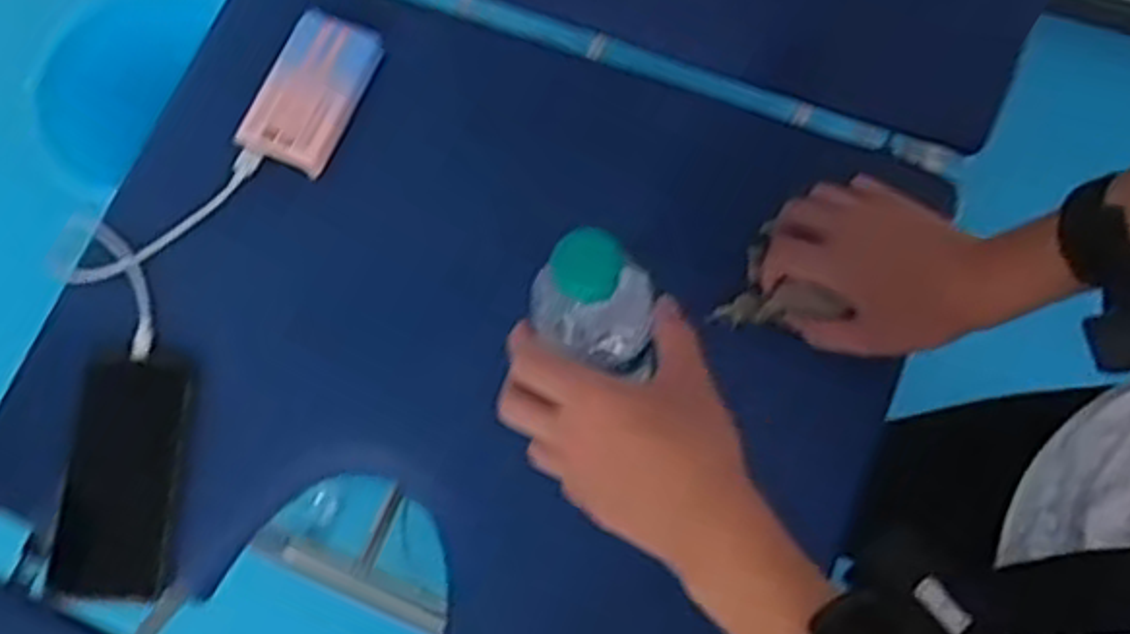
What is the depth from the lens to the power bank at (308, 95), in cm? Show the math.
Edge pixels: (347, 22), (274, 162)
Real size across the view ≈ 11.2 cm
Size in the image = √((347 − 274)² + (162 − 22)²) = 158 px
Focal length ≈ 1110 px
Distance = focal length × real size / size in the image = 1110 × 11.2 / 158 = 78.7 cm
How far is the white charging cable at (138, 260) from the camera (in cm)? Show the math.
Edge pixels: (253, 152), (132, 359)
Real size across the view ≈ 17.0 cm
Size in the image = √((253 − 132)² + (359 − 152)²) = 240 px
Distance = focal length × real size / size in the image = 1110 × 17.0 / 240 = 78.6 cm
